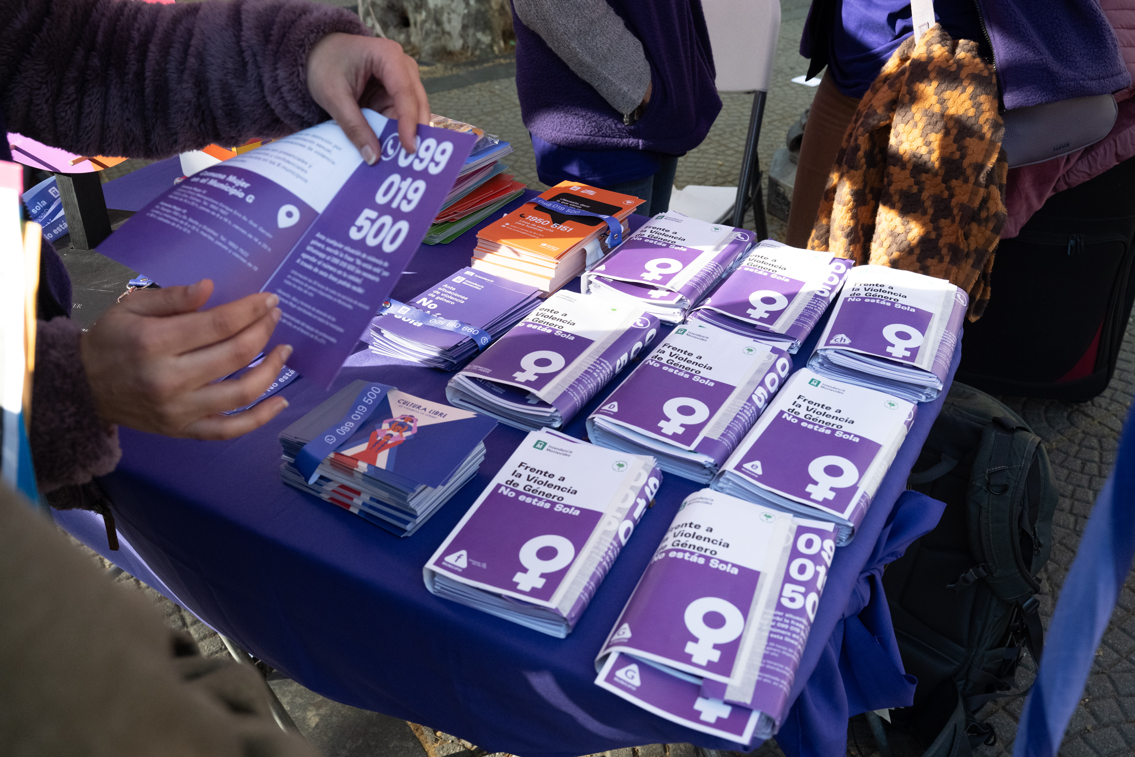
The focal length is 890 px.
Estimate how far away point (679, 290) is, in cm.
89.2
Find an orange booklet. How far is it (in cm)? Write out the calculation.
Position in the image: (554, 224)
Opposite edges: (478, 246), (641, 200)
Size in pixels = √((641 - 478)² + (246 - 200)²) = 169 px
Real size ≈ 18.9 cm
Depth = focal length · real size / size in pixels = 890 · 18.9 / 169 = 99.5 cm
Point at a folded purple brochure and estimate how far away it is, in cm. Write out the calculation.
Position in the image: (300, 229)
Opposite edges: (102, 253), (446, 192)
Size in pixels = √((446 - 102)² + (253 - 192)²) = 349 px
Real size ≈ 24.7 cm
Depth = focal length · real size / size in pixels = 890 · 24.7 / 349 = 63.0 cm
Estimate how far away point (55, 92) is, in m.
0.691
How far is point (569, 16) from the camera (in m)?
1.065
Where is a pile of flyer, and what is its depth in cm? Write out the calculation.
Position in the image: (720, 619)
Opposite edges: (665, 716), (779, 512)
Size in pixels = √((779 - 665)² + (716 - 512)²) = 234 px
Real size ≈ 15.2 cm
Depth = focal length · real size / size in pixels = 890 · 15.2 / 234 = 57.8 cm
